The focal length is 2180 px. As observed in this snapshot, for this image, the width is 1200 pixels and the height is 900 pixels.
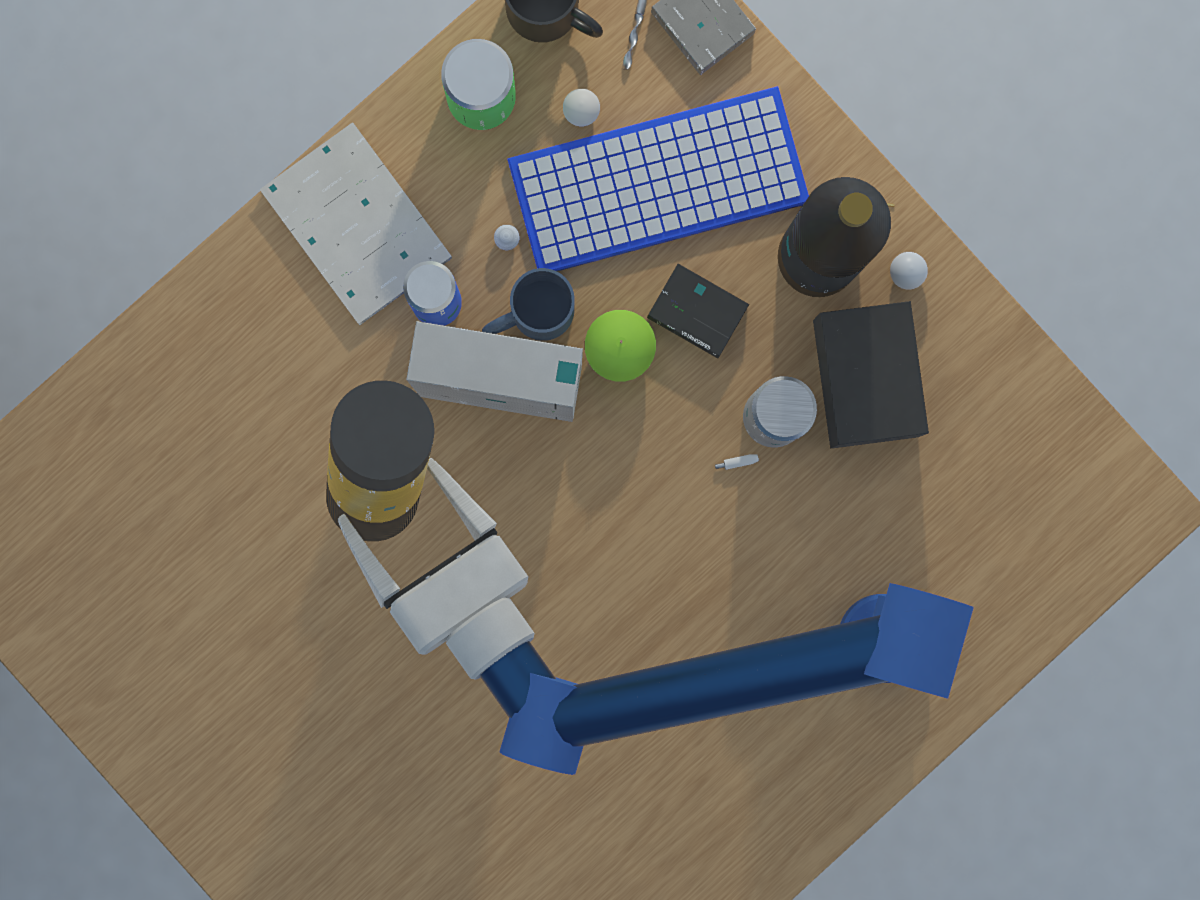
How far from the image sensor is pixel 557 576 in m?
2.320

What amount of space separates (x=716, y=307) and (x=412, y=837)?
646mm

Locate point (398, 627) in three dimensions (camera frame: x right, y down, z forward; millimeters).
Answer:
(-214, 188, 2314)

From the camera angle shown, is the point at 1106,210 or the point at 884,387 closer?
the point at 884,387

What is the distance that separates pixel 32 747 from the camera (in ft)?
10.549

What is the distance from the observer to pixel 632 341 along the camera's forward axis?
7.435 feet

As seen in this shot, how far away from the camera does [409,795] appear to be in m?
2.304

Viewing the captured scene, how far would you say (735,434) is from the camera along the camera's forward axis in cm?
233.1

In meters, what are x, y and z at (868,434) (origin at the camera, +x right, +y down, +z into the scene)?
(0.278, -0.016, 2.261)

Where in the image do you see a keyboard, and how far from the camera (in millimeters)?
[659,180], 2331 millimeters

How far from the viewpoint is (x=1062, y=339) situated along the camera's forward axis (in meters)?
3.271

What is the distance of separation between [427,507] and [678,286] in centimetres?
35.5

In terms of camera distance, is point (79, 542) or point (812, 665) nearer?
point (812, 665)

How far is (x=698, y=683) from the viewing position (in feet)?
6.067

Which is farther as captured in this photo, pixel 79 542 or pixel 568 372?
pixel 79 542

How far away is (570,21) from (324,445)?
0.522 m

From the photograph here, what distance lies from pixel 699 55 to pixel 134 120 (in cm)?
124.1

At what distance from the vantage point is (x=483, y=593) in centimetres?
196.5
